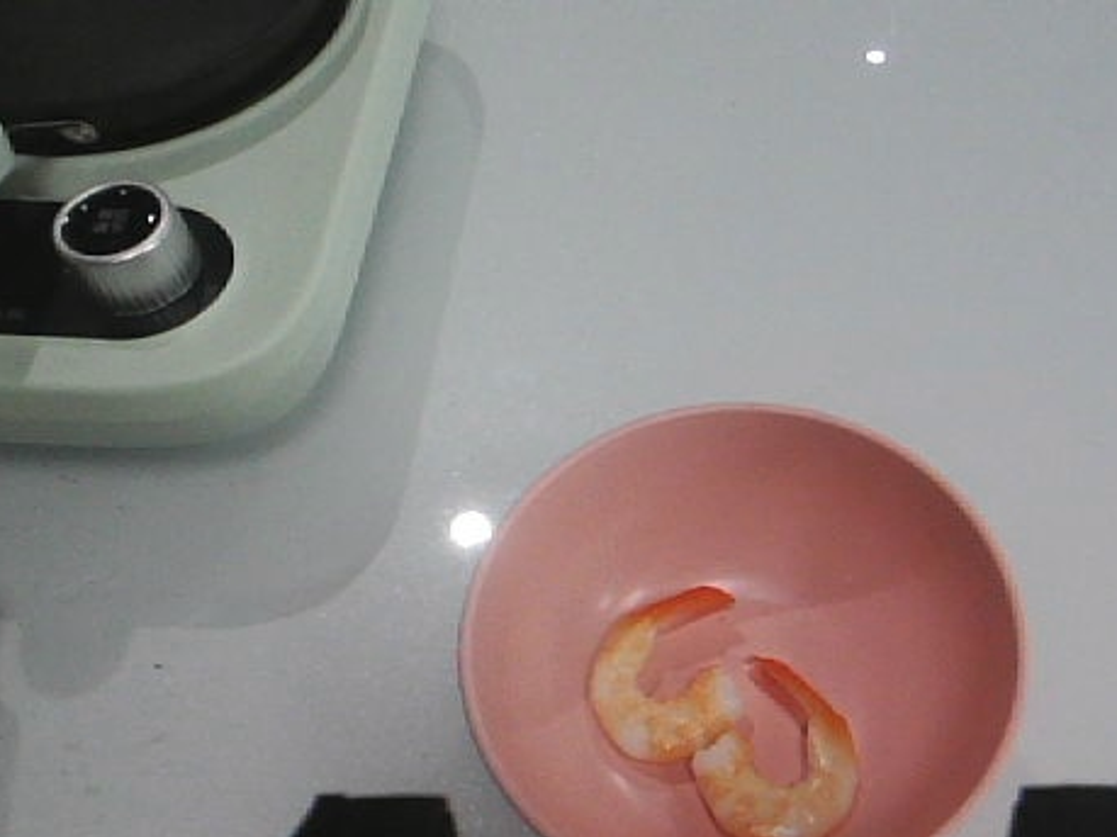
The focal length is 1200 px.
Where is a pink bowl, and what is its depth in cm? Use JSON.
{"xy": [869, 582], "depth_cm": 33.3}
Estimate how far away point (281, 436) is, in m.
0.389
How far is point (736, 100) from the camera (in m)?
0.471
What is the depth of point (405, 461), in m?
0.384
